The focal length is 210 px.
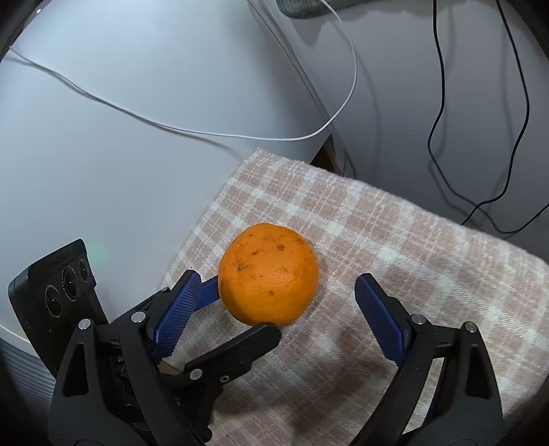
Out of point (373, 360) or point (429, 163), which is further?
point (429, 163)

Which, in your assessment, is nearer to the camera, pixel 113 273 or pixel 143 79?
pixel 143 79

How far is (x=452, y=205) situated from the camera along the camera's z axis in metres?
0.304

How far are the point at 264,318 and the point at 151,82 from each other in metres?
0.254

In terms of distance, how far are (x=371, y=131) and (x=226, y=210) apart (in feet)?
0.910

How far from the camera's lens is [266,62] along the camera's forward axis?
0.829 ft

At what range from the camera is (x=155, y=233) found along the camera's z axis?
239 mm

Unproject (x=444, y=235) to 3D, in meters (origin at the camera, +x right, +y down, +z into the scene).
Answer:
(0.108, 0.012, 0.104)

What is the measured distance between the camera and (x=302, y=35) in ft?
0.714

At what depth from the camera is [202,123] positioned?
23.4cm

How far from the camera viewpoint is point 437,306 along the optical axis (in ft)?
0.289

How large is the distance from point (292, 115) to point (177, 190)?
0.219 m

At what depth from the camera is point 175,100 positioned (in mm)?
199

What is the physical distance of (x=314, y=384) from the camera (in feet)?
0.335

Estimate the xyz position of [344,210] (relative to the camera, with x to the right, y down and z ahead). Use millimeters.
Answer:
(51, -5, 154)

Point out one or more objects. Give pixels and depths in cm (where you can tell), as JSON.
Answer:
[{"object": "pale grey worktop", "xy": [103, 154], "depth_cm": 16.5}, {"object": "orange", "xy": [269, 274], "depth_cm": 11.0}, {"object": "cloth", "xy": [411, 247], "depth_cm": 11.4}, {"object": "white cable", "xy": [240, 136]}]

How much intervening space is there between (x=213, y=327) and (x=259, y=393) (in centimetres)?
7.3

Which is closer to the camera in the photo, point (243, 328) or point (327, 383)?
point (327, 383)
